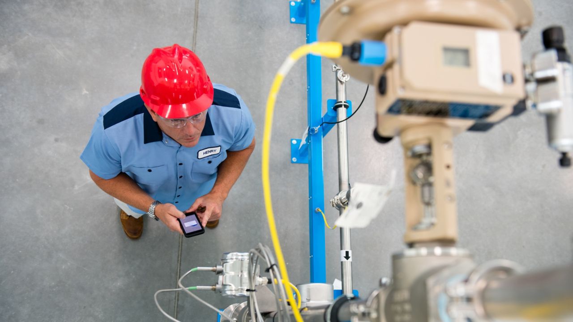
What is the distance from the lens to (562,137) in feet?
2.04

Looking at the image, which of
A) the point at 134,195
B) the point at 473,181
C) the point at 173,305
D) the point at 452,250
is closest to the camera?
the point at 452,250

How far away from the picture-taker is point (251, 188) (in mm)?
2264

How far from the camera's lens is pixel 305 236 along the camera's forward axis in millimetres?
2236

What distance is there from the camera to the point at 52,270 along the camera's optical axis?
2.00 m

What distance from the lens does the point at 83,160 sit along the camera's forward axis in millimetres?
1547

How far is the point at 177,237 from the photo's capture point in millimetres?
2152

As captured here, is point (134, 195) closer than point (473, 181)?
Yes

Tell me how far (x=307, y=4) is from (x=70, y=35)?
1233mm

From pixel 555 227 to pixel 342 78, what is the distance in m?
1.50

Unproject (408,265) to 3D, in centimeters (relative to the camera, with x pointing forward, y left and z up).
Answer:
(63, -17, -15)

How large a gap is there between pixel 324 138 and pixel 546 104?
5.78ft

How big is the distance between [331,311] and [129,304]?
1438mm

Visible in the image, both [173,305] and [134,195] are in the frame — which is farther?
[173,305]

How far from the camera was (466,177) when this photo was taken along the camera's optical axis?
2402 mm

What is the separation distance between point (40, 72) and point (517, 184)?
8.40 ft

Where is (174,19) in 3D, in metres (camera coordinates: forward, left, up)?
(2.41, 0.61, 0.77)

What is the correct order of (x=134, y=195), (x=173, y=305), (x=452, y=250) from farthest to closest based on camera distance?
1. (x=173, y=305)
2. (x=134, y=195)
3. (x=452, y=250)

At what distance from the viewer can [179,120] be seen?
55.7 inches

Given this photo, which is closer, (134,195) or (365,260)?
(134,195)

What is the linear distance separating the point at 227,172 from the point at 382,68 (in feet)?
4.15

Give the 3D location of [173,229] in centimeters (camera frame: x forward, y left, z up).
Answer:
(158, 40, -24)

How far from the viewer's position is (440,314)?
551 millimetres
